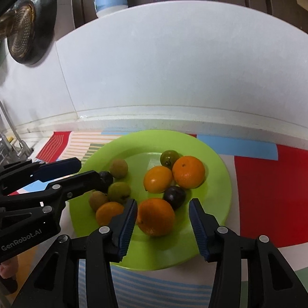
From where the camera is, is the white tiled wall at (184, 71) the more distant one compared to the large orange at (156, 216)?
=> yes
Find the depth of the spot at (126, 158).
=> 23.7 cm
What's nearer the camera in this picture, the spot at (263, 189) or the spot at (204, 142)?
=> the spot at (263, 189)
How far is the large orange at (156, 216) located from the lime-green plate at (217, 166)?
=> 11.2 cm
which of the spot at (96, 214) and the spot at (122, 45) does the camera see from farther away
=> the spot at (122, 45)
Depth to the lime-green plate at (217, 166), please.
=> 18.5 cm
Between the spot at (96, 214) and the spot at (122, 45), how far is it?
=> 24.6 cm
